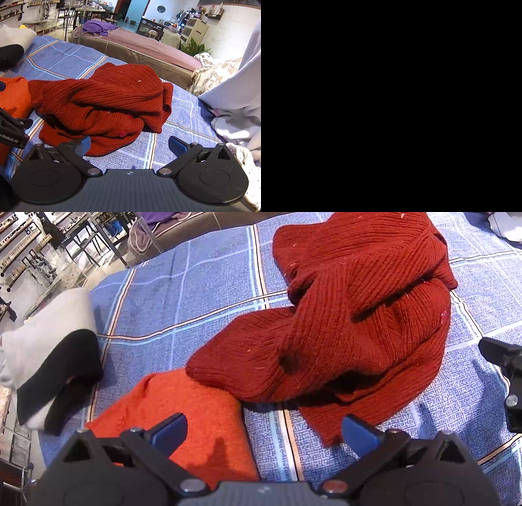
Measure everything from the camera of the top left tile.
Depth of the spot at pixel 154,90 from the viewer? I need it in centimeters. Around 31.9 cm
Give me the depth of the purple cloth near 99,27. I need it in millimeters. Around 911 mm
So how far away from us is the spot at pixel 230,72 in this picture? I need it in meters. Around 0.694 m
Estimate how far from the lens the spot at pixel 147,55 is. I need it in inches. Around 38.2 in
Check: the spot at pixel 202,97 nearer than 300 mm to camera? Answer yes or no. No
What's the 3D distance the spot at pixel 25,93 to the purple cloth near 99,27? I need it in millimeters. Around 948 mm
